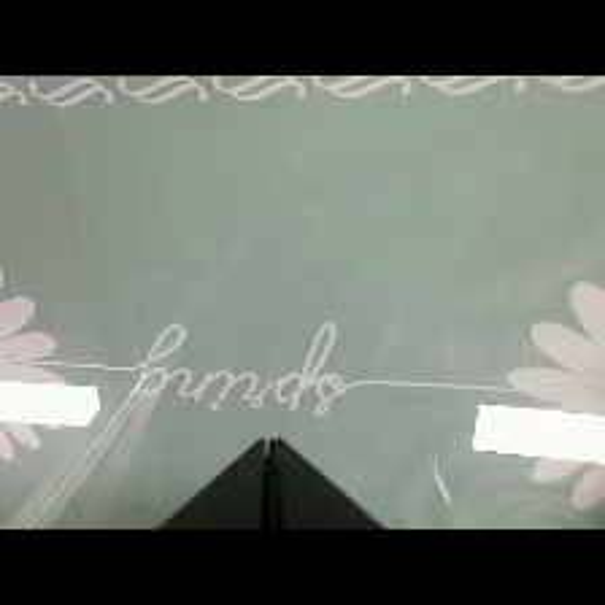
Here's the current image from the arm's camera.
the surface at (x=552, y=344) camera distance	26 centimetres
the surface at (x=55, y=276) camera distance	29 centimetres
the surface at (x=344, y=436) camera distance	30 centimetres
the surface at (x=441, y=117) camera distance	23 centimetres
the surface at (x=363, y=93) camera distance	23 centimetres
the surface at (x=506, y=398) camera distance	27 centimetres
